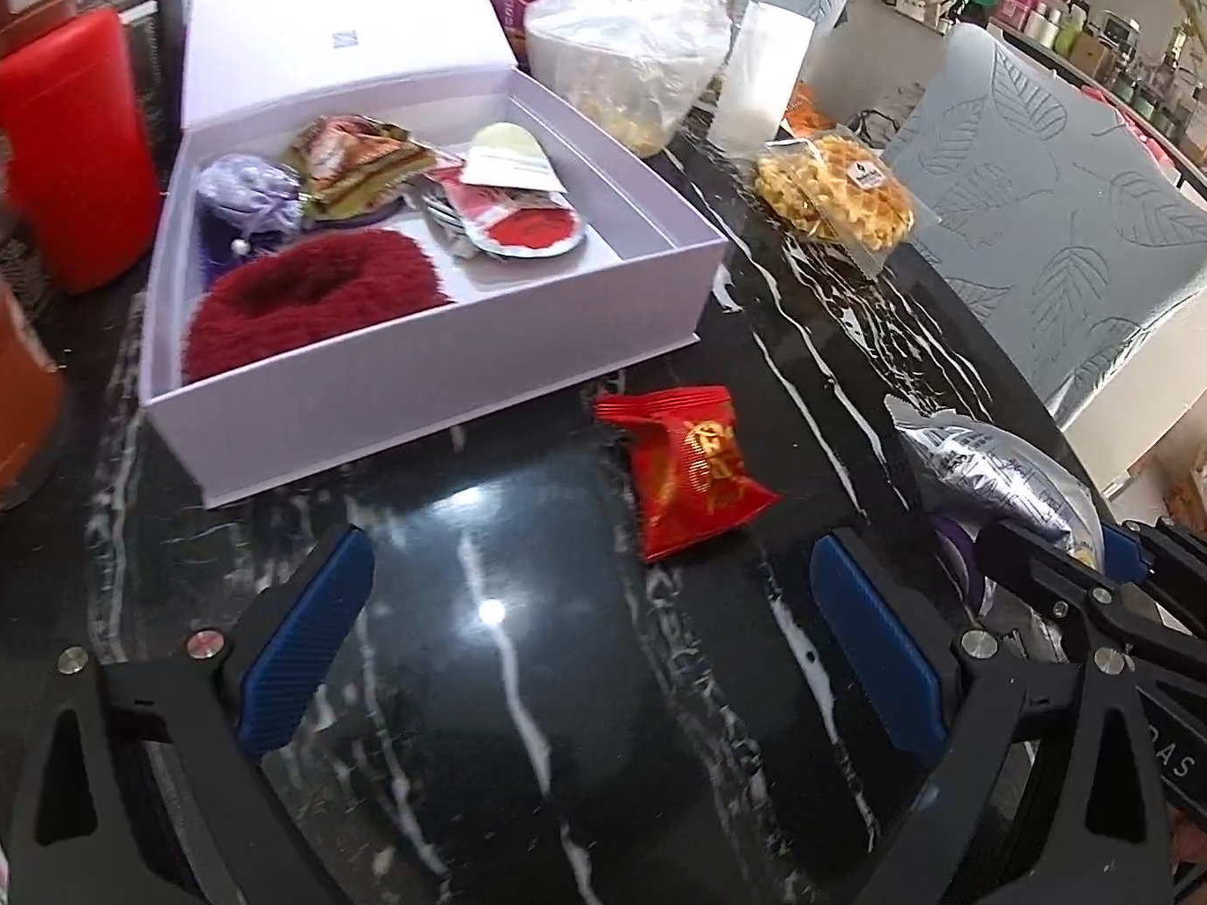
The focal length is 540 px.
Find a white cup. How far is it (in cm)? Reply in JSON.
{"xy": [766, 76], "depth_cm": 35.5}
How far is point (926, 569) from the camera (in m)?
0.186
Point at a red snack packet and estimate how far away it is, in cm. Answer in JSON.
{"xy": [691, 468], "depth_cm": 17.2}
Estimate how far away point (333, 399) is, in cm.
16.2
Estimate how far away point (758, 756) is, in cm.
13.5
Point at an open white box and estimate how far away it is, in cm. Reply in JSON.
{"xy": [431, 384], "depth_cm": 18.2}
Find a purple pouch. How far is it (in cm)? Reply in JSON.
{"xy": [246, 195], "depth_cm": 22.8}
